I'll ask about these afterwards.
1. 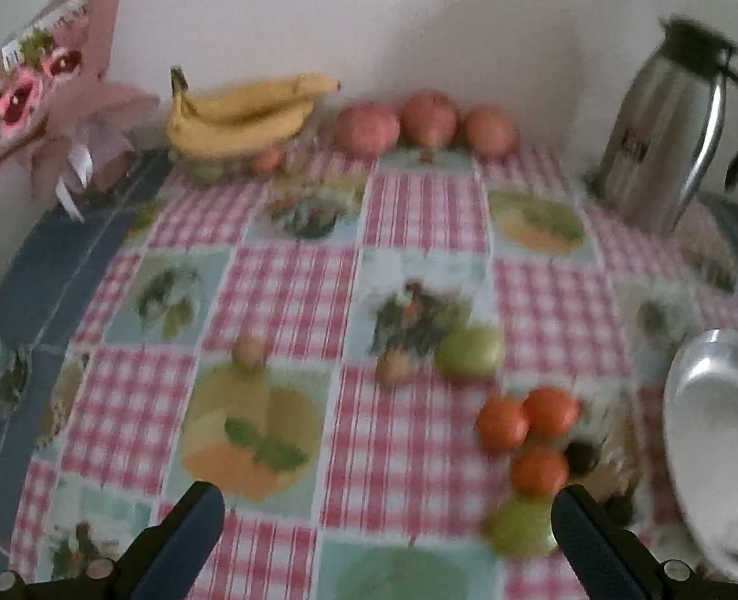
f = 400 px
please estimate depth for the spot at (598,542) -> Approx. 0.065 m.
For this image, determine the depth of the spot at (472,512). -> Approx. 0.218 m.
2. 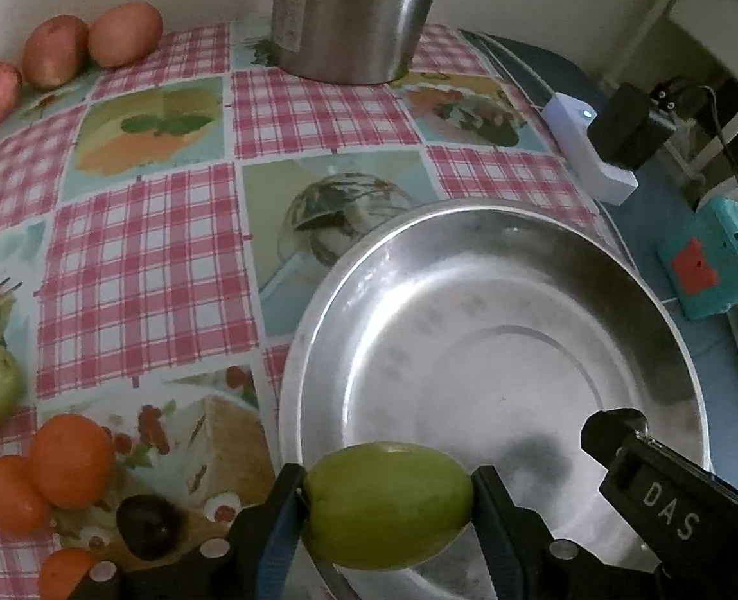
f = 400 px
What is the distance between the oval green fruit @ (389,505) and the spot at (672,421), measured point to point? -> Approx. 0.191 m.
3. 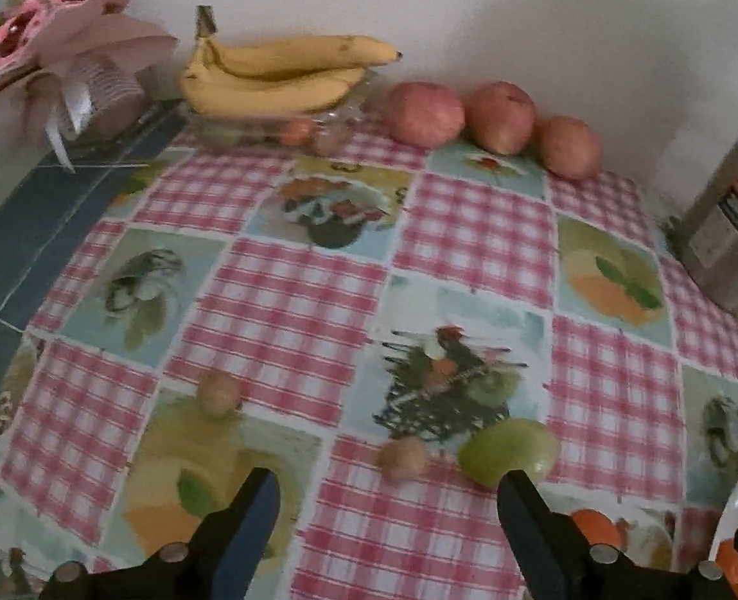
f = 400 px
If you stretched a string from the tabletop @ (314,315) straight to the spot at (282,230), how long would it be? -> Approx. 0.082 m.
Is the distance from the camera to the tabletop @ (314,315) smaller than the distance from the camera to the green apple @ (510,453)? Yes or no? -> No.
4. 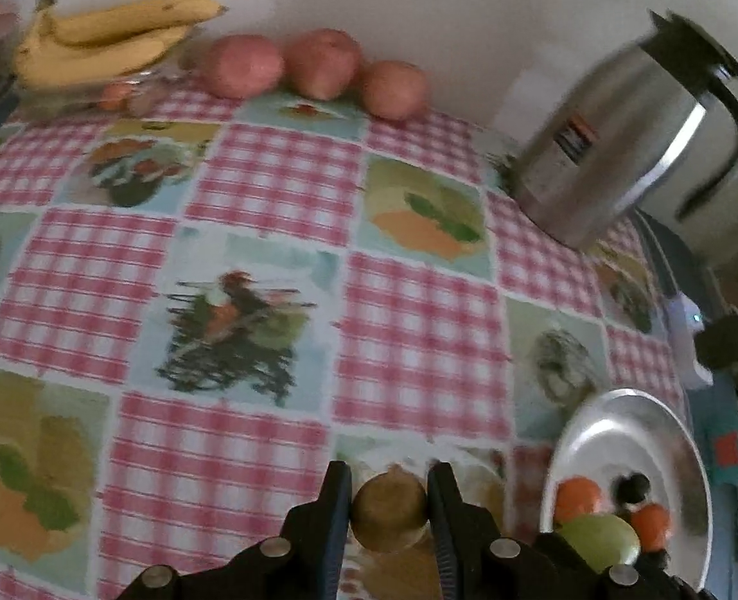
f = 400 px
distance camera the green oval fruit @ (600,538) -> Approx. 0.121 m.
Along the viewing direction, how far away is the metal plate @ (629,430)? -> Approx. 0.265 m.
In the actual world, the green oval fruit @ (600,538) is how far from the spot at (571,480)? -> Approx. 0.094 m.
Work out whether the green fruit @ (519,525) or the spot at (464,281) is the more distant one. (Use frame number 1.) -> The spot at (464,281).
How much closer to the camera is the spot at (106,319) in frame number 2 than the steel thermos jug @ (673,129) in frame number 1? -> 0.136 m.
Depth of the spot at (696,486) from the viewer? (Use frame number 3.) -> Approx. 0.183 m.
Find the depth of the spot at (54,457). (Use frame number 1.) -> Approx. 0.245 m.
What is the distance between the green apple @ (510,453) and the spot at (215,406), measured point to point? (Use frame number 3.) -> Approx. 0.158 m.
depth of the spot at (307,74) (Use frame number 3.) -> Approx. 0.345 m.
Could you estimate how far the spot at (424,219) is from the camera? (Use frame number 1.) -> Approx. 0.384 m.
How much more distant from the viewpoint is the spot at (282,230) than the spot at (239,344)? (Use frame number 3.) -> Approx. 0.055 m.
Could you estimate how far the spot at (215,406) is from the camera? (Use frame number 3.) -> Approx. 0.200 m.
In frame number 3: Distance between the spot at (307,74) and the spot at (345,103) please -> Approx. 0.063 m.
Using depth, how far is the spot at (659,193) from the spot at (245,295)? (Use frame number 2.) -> Approx. 0.397 m.
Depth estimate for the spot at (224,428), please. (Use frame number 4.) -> Approx. 0.192 m.
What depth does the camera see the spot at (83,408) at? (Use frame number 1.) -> Approx. 0.274 m.
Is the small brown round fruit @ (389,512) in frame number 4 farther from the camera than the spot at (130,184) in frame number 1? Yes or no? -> No.
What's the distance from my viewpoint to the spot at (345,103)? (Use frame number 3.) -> Approx. 0.327 m.
